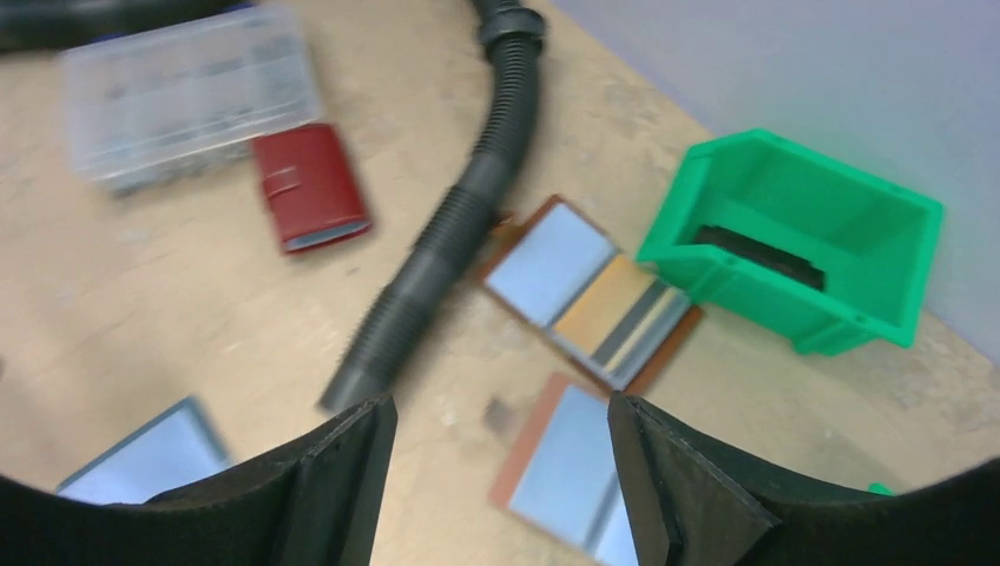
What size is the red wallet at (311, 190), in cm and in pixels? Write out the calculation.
Actual size ≈ 10.3 cm
Opposite edges: (291, 130), (329, 243)
Apparent size = sqrt((329 - 291)^2 + (243 - 130)^2) = 119 px
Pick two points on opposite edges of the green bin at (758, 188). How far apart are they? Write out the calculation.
Actual size ≈ 13.3 cm
Opposite edges: (764, 326), (832, 159)
Apparent size = sqrt((832 - 764)^2 + (326 - 159)^2) = 180 px
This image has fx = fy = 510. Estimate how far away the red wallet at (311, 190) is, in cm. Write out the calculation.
Depth = focal length * actual size / apparent size = 510 * 10.3 / 119 = 44.1 cm
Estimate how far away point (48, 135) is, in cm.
46.6
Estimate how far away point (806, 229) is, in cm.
43.4
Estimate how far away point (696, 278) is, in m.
0.378
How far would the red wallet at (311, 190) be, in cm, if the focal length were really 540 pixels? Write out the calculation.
Depth = focal length * actual size / apparent size = 540 * 10.3 / 119 = 46.7 cm
